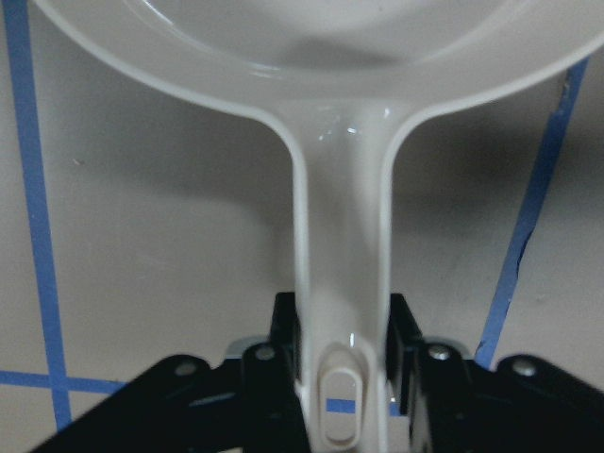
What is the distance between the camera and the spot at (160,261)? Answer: 216 mm or so.
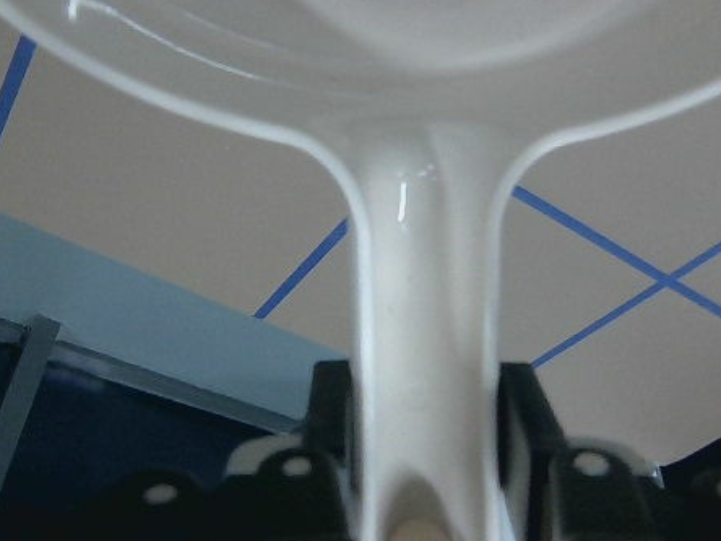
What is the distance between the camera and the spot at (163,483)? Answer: 105 mm or so.
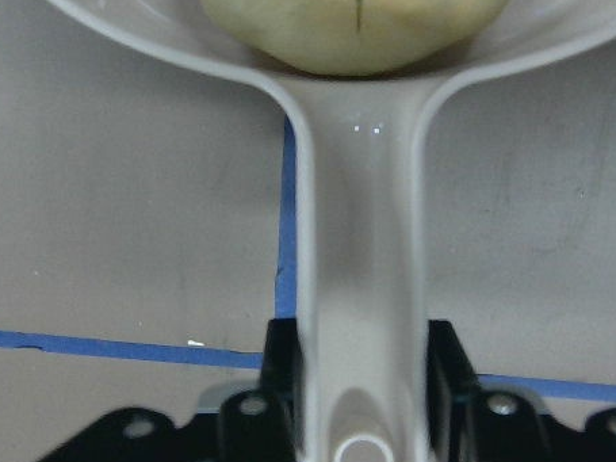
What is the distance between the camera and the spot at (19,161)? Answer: 277 mm or so.
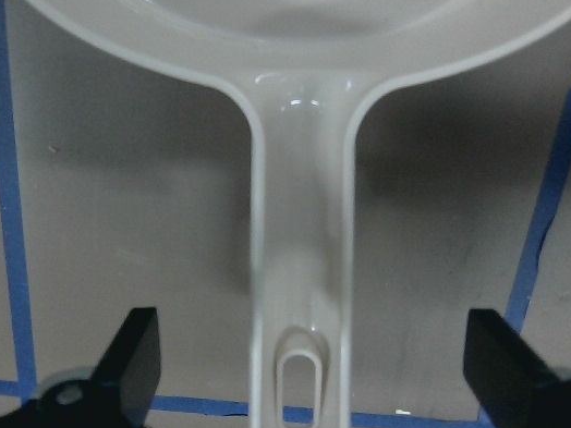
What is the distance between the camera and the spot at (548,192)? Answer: 222 mm or so.
